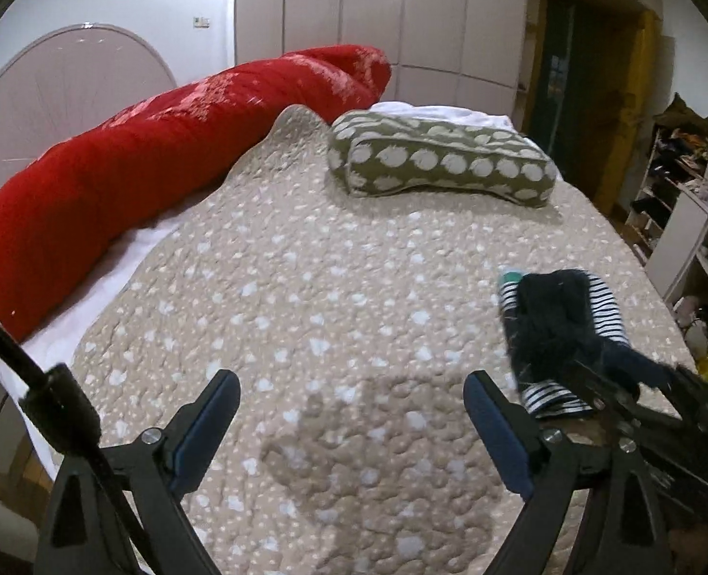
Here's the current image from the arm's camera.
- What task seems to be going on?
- Handling clothing on a bed
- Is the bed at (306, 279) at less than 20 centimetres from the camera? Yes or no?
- no
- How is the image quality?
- Somewhat soft and grainy, with indoor lighting
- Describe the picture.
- A gripper hovers over a bed with a beige spotted quilt, a green patterned pillow, a rolled-up red blanket and a dark garment with striped parts.
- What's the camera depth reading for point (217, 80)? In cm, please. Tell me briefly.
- From the lens, point (217, 80) is about 46.9 centimetres away.
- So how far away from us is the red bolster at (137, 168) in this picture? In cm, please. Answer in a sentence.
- By my estimate, the red bolster at (137, 168) is 31.6 centimetres from the camera.
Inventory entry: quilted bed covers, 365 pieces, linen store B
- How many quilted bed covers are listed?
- 365 pieces
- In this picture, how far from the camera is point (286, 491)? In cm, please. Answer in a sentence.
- The distance between the camera and point (286, 491) comes out to 15.8 centimetres.
